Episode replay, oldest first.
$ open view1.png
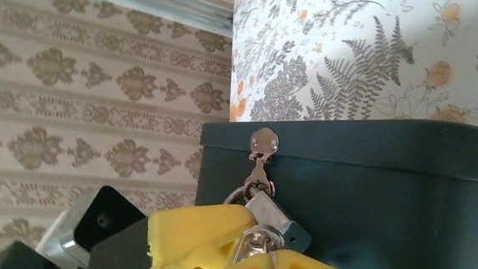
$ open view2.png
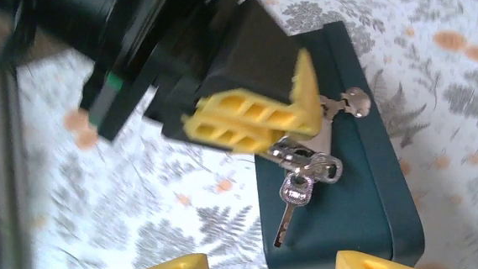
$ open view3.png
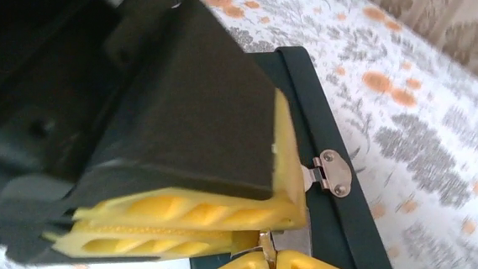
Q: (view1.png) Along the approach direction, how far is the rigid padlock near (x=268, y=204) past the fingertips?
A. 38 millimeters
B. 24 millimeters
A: A
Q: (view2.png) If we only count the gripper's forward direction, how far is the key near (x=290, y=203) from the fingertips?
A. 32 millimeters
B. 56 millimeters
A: B
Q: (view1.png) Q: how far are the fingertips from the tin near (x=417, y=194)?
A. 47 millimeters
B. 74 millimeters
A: A
